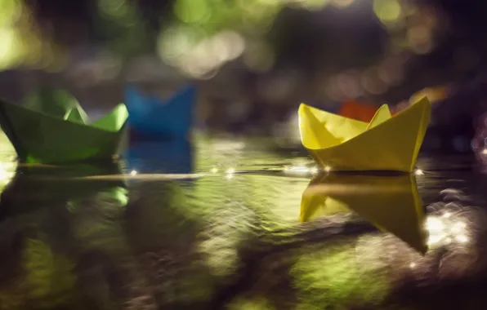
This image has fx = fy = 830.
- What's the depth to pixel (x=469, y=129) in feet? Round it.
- 4 feet.
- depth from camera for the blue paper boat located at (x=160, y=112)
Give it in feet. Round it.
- Maybe 4 feet.
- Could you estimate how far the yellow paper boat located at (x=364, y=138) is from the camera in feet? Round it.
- It's roughly 3 feet from the lens.
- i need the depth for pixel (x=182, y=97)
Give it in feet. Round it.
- 4 feet from the camera.
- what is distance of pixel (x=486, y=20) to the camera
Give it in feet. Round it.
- Depth: 5 feet.
